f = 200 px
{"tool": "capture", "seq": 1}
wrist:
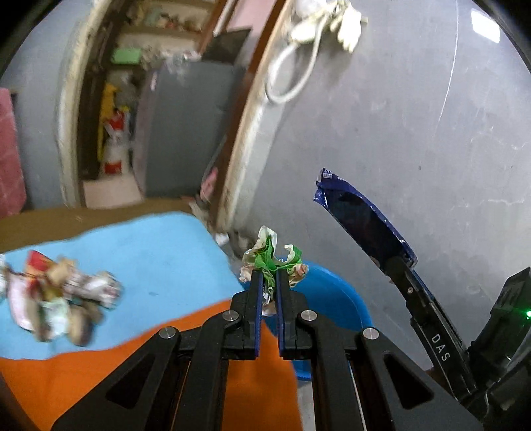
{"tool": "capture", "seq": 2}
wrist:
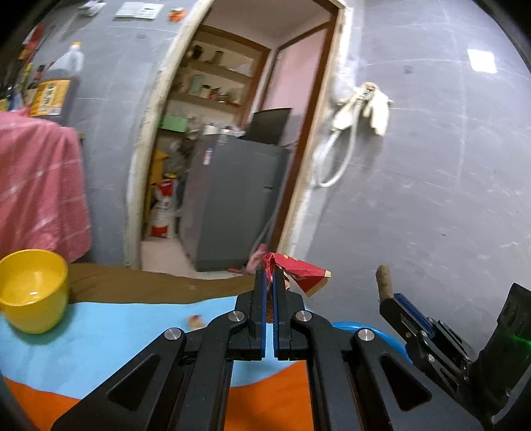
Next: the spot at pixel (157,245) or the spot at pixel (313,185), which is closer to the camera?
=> I'd say the spot at pixel (313,185).
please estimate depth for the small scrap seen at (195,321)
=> Close to 22.5 cm.
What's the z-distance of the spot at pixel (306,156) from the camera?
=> Approximately 90.4 cm.
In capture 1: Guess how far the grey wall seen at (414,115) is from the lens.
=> Maybe 40.3 cm.
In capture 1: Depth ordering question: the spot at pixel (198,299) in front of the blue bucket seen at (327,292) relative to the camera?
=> yes
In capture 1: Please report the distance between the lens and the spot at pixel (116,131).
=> Estimated at 104.2 cm.
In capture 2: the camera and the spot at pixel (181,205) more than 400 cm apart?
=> no
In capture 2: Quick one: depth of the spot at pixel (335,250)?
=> Its depth is about 89.9 cm.
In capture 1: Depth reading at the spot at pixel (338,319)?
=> Estimated at 39.3 cm.
